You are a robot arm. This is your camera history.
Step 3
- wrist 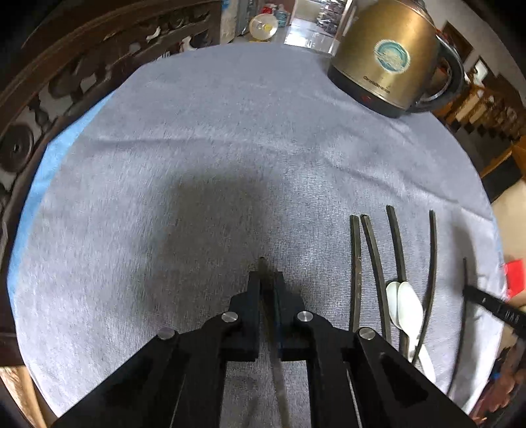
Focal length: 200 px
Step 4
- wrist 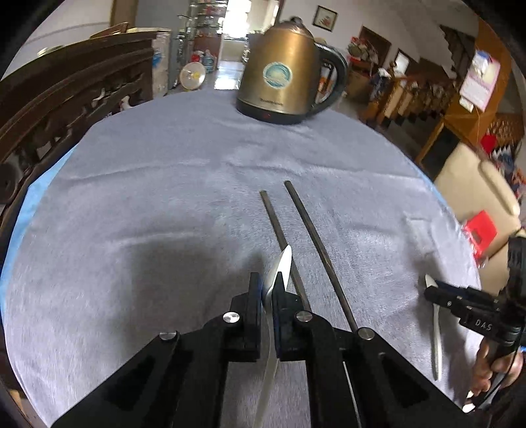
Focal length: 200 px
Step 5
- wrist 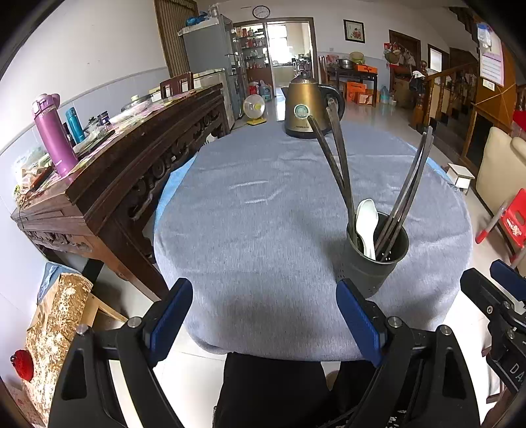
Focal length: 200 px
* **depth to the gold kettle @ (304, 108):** 56 cm
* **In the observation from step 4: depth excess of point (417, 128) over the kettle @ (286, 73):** 178 cm
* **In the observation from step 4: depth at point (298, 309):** 9 cm
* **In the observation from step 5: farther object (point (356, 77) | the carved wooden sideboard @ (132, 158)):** point (356, 77)
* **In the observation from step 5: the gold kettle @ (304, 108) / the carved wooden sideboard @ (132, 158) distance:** 52 cm
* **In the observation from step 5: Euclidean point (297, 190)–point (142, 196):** 38 cm
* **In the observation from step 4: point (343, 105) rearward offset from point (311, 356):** 298 cm
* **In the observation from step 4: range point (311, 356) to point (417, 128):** 339 cm
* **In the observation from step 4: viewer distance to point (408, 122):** 221 cm
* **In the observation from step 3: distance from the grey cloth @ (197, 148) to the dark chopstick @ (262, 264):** 11 cm
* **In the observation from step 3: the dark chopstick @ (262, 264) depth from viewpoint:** 13 cm
